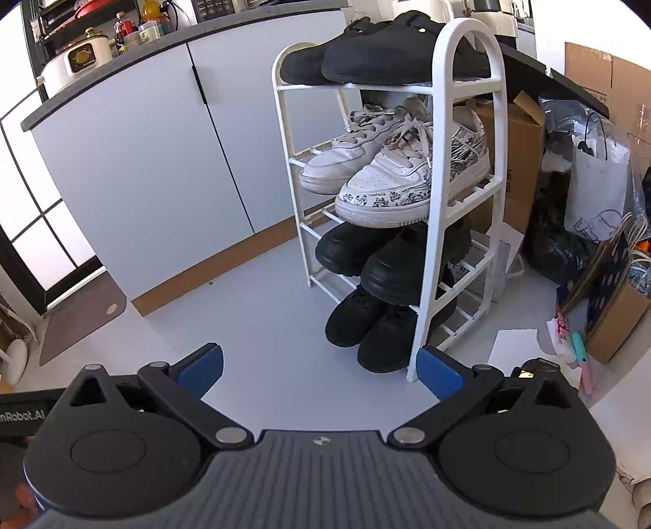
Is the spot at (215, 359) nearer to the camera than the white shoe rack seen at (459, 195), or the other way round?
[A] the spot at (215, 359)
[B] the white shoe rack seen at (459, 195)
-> [A] the spot at (215, 359)
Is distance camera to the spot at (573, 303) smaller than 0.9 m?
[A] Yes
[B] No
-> [A] Yes
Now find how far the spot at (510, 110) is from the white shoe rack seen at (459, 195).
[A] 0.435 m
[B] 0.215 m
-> [A] 0.435 m
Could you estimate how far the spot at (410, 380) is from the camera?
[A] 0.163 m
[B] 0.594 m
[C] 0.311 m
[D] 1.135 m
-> [B] 0.594 m
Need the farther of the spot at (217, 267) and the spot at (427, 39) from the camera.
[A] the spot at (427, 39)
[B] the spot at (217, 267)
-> [B] the spot at (217, 267)
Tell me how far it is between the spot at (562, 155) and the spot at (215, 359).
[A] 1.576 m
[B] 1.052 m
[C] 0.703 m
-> [B] 1.052 m
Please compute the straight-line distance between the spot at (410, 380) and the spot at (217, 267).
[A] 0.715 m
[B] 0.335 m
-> [A] 0.715 m
